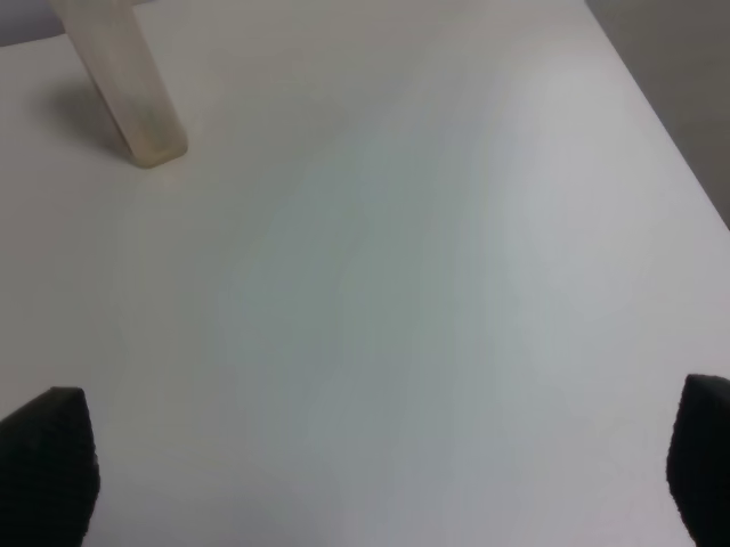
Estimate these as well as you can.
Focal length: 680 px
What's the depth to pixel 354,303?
Approximately 0.411 m
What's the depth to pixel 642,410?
Approximately 0.356 m
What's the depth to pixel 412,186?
Approximately 0.467 m
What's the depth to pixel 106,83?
Approximately 0.444 m
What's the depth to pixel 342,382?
Approximately 0.378 m
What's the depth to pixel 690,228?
Approximately 0.428 m
